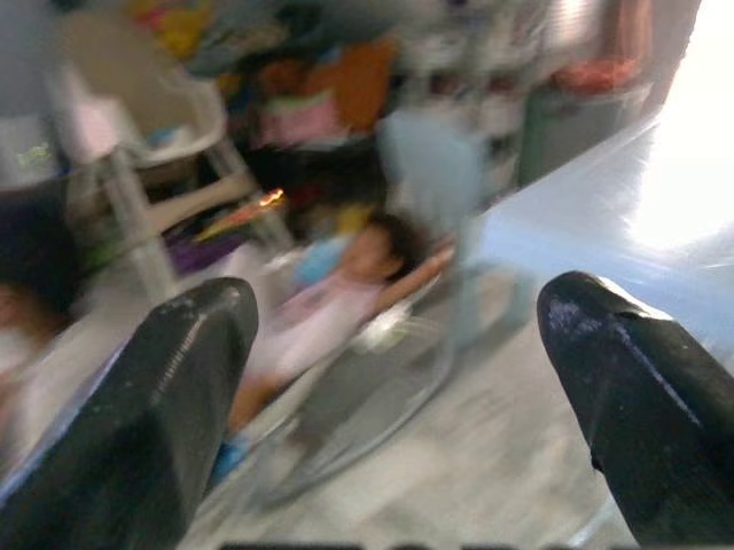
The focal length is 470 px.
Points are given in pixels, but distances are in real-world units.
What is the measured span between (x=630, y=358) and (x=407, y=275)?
101.5cm

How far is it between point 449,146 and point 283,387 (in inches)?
24.75

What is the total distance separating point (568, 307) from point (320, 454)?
1030mm

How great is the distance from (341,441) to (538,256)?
0.789 m

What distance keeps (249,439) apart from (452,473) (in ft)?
1.434

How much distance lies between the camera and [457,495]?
0.943m

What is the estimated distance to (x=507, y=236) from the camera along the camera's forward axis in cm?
42.6

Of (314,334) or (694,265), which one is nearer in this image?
(694,265)

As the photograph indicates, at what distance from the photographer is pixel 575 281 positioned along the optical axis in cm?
9.8

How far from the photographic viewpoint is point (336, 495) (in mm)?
951

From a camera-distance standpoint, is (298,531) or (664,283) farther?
(298,531)

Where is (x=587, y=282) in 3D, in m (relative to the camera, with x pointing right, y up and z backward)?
(0.045, -0.002, -0.096)

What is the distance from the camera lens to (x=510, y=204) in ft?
1.490

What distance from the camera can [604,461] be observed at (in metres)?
0.077

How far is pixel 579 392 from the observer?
3.27 inches

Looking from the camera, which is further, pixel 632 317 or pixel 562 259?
pixel 562 259

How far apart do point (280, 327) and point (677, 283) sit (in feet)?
2.584

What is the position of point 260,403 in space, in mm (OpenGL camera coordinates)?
(-206, -242, -866)

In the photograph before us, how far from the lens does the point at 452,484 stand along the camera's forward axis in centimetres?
96.4

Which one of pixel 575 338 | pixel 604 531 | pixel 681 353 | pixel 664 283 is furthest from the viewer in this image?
pixel 604 531

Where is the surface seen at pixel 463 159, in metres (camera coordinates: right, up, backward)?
(0.203, 0.251, -1.009)

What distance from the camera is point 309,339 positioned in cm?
93.2

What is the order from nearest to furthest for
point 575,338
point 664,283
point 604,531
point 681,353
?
1. point 681,353
2. point 575,338
3. point 664,283
4. point 604,531
